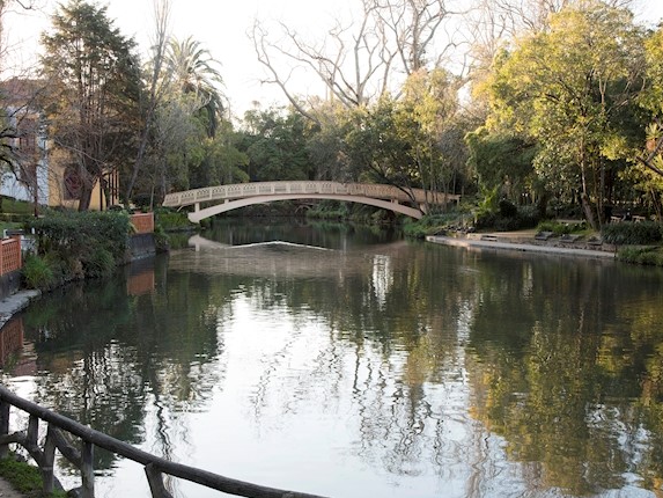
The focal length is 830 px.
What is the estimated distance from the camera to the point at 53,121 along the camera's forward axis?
17.9 m

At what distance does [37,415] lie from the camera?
5682 millimetres

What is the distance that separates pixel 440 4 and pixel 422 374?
4165 centimetres

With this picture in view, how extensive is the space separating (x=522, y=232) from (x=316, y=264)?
1352 cm

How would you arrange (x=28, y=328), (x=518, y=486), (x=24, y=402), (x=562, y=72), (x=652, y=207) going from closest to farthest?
(x=24, y=402), (x=518, y=486), (x=28, y=328), (x=562, y=72), (x=652, y=207)

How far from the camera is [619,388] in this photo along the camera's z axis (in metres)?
10.8

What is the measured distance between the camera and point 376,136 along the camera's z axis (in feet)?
153

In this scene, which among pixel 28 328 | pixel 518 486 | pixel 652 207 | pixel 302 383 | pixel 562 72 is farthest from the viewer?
pixel 652 207

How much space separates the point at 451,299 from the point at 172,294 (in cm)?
662

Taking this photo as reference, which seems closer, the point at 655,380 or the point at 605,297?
the point at 655,380

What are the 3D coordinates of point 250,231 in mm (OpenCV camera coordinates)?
(-5038, -1115, 51419)

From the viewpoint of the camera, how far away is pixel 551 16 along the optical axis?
27.9 metres

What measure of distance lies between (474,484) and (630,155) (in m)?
19.7

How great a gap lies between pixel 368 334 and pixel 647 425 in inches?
241

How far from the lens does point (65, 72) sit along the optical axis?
103ft

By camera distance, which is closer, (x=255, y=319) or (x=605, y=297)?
(x=255, y=319)

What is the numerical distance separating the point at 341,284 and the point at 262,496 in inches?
709

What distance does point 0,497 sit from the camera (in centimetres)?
547

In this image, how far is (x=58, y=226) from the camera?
67.6 feet

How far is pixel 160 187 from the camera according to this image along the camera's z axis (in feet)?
151

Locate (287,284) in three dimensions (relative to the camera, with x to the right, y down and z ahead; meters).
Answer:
(-1.19, 0.95, 22.39)

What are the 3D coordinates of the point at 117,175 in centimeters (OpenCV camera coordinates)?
(-1037, -356, 3985)

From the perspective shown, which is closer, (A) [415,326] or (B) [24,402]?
(B) [24,402]
